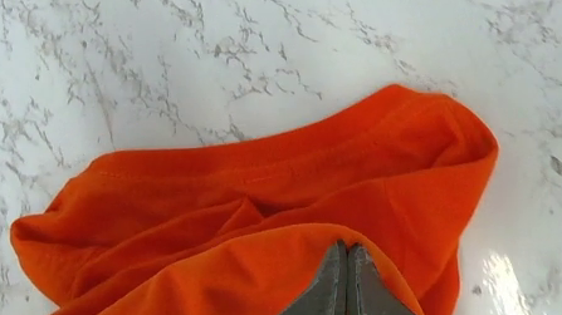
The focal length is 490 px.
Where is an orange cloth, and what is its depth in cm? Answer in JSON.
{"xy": [182, 245], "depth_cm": 27.1}
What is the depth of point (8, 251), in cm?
30.3
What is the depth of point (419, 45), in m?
0.278
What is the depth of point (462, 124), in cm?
26.0
